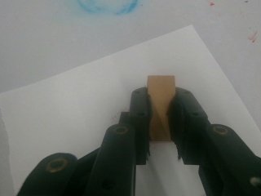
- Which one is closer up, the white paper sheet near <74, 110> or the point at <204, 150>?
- The point at <204, 150>.
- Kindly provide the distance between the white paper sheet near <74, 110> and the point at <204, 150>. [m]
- 0.080 m.
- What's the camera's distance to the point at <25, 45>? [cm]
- 12.9 cm.
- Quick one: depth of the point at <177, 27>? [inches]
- 5.3 in.
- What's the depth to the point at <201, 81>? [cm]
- 12.0 cm.
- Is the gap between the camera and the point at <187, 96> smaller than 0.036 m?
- No.
